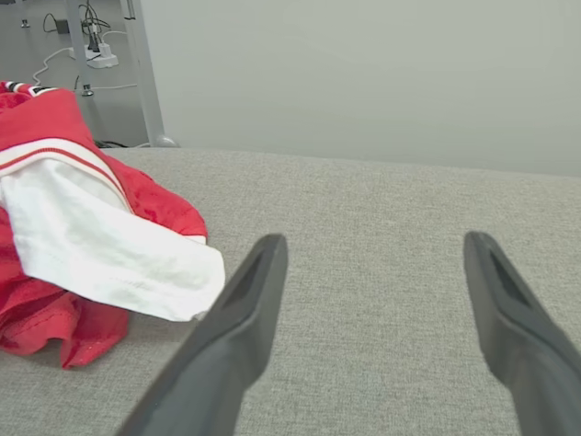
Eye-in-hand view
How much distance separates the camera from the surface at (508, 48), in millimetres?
560
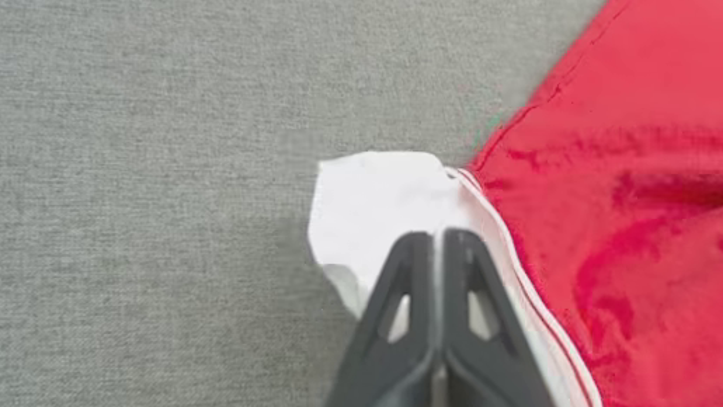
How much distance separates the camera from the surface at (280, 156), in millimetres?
244
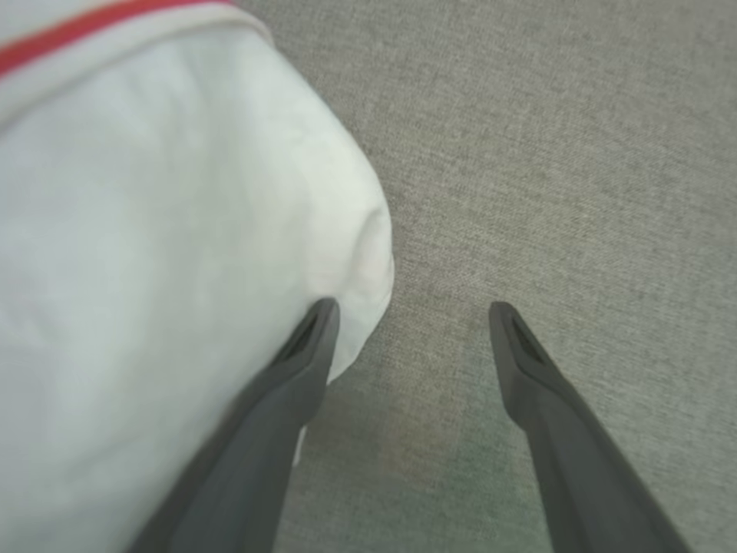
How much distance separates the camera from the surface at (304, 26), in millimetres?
131
